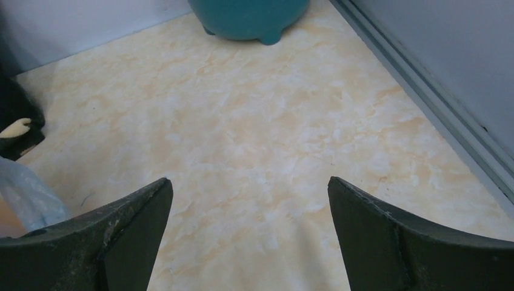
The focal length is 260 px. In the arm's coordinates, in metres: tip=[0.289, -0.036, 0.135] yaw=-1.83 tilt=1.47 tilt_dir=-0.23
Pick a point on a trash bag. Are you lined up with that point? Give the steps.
Trash bag: at (40, 209)
Where the gripper would land if it went straight down: (280, 242)
Error right in the image: about -0.203 m
Error up in the image: about 0.017 m
Image right, in the arm's axes = (cos(yaw), sin(yaw)) = (cos(-1.83), sin(-1.83)) = (-0.256, -0.967)
Image up, in the arm's axes = (-sin(yaw), cos(yaw)) = (0.967, -0.256)
Move = error right * image right + error up * image up = -0.203 * (-0.256, -0.967) + 0.017 * (0.967, -0.256) = (0.068, 0.192) m
Target = tip + move = (0.289, -0.036) + (0.068, 0.192) = (0.357, 0.156) m
Length of the move = sqrt(0.068^2 + 0.192^2) = 0.204 m
Lined up (within 0.02 m)? 0.204 >= 0.02, so no
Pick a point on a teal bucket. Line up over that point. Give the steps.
Teal bucket: at (236, 19)
Where the gripper would land if it went straight down: (280, 242)
Error right in the image: about -0.040 m
Error up in the image: about 0.297 m
Image right, in the arm's axes = (cos(yaw), sin(yaw)) = (cos(-1.83), sin(-1.83)) = (-0.256, -0.967)
Image up, in the arm's axes = (-sin(yaw), cos(yaw)) = (0.967, -0.256)
Move = error right * image right + error up * image up = -0.040 * (-0.256, -0.967) + 0.297 * (0.967, -0.256) = (0.297, -0.037) m
Target = tip + move = (0.289, -0.036) + (0.297, -0.037) = (0.586, -0.073) m
Length of the move = sqrt(0.297^2 + (-0.037)^2) = 0.299 m
Lined up to begin with (within 0.02 m)? 0.299 >= 0.02, so no
